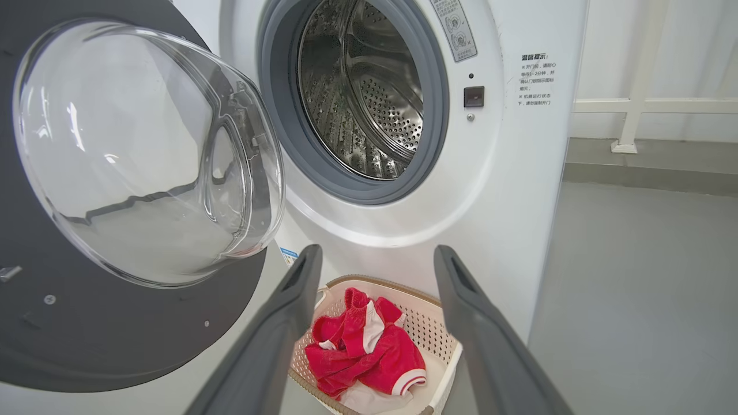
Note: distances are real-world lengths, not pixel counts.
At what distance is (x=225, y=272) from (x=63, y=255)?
0.177 m

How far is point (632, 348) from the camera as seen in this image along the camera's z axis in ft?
1.564

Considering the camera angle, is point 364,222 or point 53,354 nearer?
point 53,354

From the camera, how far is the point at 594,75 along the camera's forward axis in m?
0.927

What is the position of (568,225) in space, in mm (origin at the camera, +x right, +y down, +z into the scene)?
(562, 56, 784)

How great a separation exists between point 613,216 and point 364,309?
0.774 m

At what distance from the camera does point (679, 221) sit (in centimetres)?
71.1

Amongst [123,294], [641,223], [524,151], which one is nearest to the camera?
[123,294]

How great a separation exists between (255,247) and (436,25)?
325mm

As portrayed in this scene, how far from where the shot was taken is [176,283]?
0.967 feet

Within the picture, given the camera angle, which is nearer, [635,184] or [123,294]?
[123,294]

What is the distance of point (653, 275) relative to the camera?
59.5 cm

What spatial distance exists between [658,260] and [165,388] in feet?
3.659

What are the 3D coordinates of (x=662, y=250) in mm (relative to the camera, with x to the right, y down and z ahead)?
(699, 106, 645)

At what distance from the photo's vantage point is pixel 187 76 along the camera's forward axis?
30.0cm

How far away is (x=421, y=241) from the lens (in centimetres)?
44.8

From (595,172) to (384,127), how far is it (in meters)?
0.728

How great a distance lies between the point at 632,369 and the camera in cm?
44.9

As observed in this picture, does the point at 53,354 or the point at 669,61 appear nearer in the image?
the point at 53,354

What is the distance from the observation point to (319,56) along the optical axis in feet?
2.086

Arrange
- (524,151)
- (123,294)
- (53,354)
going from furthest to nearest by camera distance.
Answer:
(524,151) → (123,294) → (53,354)

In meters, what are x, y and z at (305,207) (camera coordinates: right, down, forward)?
(-0.127, 0.004, 0.584)

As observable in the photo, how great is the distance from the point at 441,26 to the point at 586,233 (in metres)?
0.723
